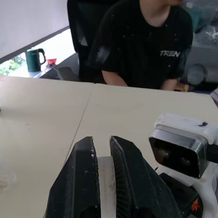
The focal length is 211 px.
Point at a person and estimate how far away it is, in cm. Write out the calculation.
Pixel: (144, 43)
Endpoints: (94, 37), (190, 46)
Size in pixels = √((190 − 94)² + (46 − 37)²) = 96 px
Physical size ≈ 41.4 cm
Depth = focal length × physical size ÷ size in pixels = 211 × 41.4 ÷ 96 = 91.0 cm
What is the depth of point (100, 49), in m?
0.893
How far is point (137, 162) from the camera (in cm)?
7.3
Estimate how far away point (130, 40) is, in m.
0.863
